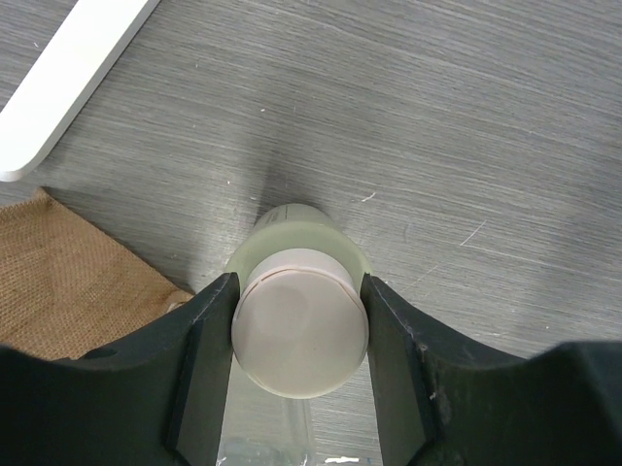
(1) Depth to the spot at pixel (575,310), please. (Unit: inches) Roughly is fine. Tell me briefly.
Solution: The range from the camera to the spot at pixel (575,310) is 13 in.
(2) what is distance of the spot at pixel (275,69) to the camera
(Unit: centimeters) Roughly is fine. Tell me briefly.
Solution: In camera coordinates, the spot at pixel (275,69) has a depth of 27 cm.
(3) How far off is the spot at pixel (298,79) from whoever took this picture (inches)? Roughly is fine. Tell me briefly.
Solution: The depth of the spot at pixel (298,79) is 11 in.
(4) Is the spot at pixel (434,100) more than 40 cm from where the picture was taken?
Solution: nope
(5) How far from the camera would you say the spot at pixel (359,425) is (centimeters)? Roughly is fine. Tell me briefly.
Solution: From the viewpoint of this photo, the spot at pixel (359,425) is 35 cm away.
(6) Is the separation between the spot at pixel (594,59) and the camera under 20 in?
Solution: yep
